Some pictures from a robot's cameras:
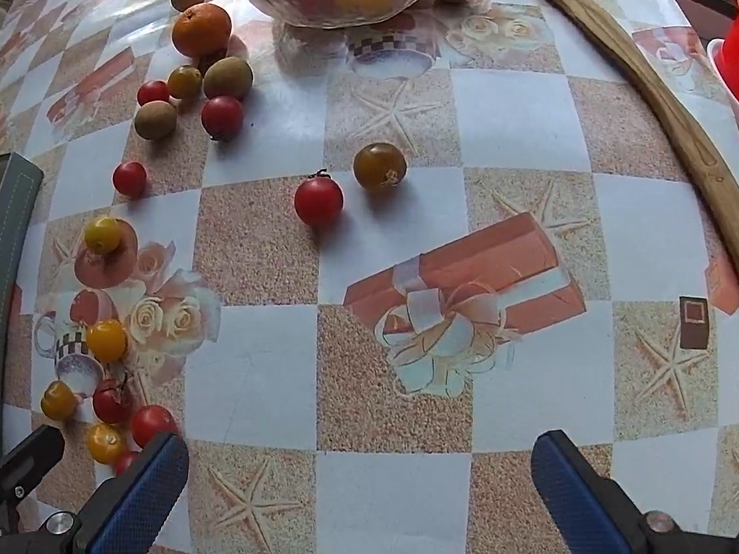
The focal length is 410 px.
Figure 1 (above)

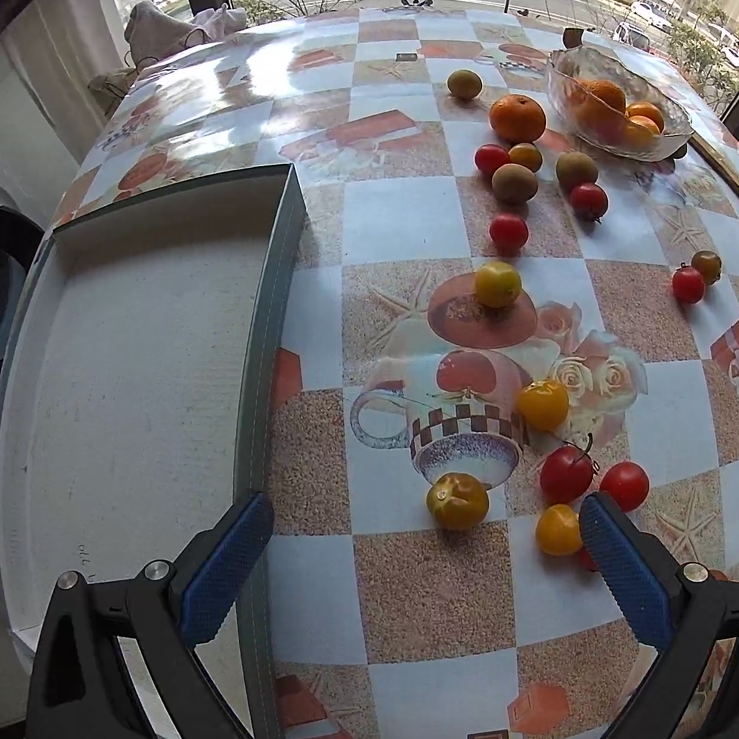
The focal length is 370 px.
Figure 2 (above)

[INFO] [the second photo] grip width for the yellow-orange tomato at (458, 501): 2.2 cm
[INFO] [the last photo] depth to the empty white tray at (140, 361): 15.4 cm
